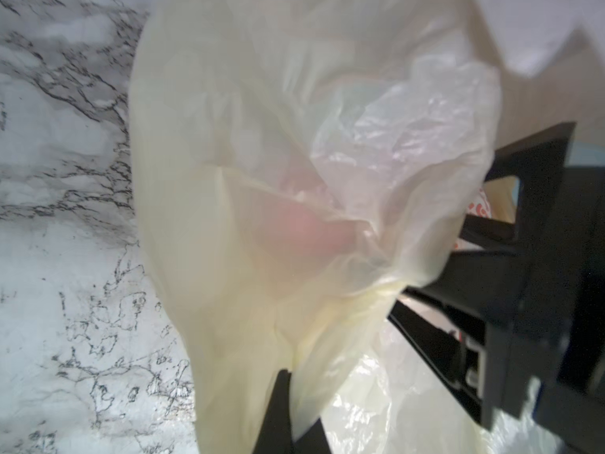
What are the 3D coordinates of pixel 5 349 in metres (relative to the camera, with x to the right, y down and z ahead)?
(-0.169, 0.065, 0.139)

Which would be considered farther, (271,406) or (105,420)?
(105,420)

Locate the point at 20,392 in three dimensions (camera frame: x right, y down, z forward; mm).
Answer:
(-163, 89, 141)

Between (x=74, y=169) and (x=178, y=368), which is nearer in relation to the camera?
(x=74, y=169)

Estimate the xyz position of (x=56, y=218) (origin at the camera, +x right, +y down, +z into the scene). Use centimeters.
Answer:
(-14.9, -0.5, 15.2)

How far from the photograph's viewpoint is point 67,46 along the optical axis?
0.516 ft

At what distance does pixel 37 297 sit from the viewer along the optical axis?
0.15m

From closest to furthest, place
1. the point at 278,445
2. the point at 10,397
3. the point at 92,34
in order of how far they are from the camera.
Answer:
the point at 278,445, the point at 10,397, the point at 92,34

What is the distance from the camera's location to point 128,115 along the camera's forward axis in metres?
0.17

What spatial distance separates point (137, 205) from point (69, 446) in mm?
143

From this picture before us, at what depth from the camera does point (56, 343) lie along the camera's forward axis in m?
0.15

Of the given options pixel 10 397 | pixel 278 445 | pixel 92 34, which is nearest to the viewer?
pixel 278 445

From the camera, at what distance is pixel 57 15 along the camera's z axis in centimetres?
15.6

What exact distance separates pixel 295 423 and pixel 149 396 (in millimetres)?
154

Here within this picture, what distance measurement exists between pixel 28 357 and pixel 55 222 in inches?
2.95

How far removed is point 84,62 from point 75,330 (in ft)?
0.52

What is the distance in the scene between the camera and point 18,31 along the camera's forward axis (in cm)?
14.8

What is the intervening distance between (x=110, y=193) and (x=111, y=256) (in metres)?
0.04

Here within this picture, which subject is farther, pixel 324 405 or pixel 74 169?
pixel 74 169

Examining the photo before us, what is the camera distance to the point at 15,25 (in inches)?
5.79

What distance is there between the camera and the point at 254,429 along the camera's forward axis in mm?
129

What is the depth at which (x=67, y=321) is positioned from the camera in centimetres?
15.2
